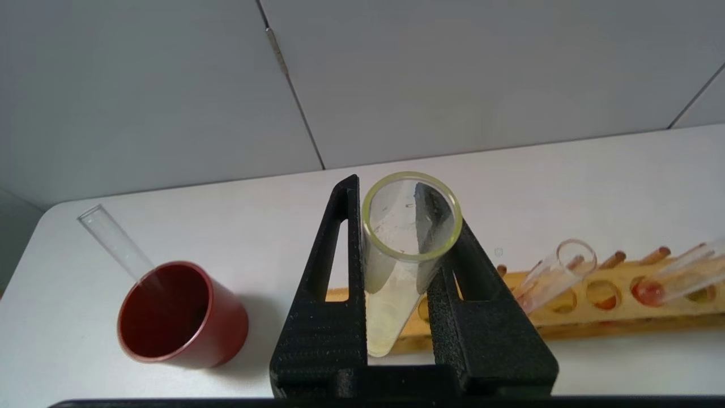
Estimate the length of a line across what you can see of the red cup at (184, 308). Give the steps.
True size: about 8.2 cm
Opposite edges: (178, 365), (190, 262)
Apparent size = sqrt((190 - 178)^2 + (365 - 262)^2) = 104 px
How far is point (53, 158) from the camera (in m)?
0.42
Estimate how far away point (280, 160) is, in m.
0.44
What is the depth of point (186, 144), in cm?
40.8
